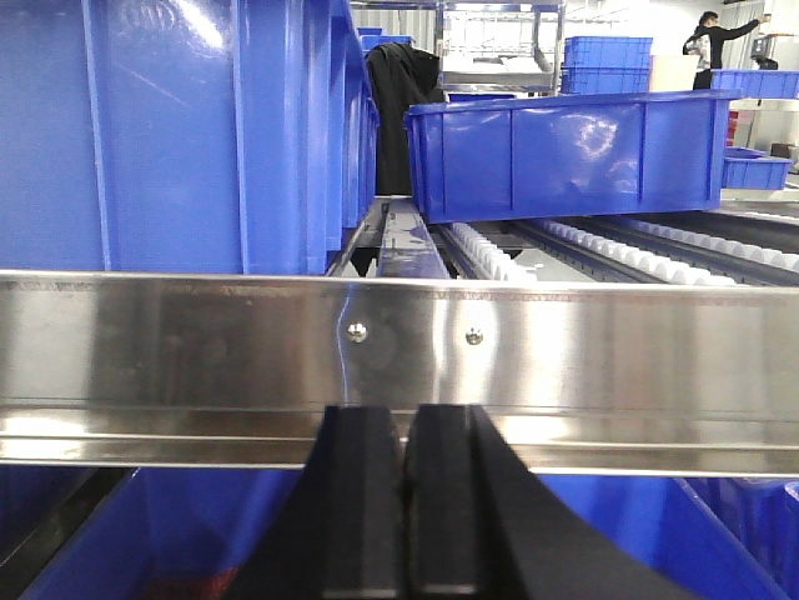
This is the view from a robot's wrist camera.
The width of the large blue bin @ (626,153) is 7 inches.
The large blue bin @ (626,153) sits 35 inches from the camera.
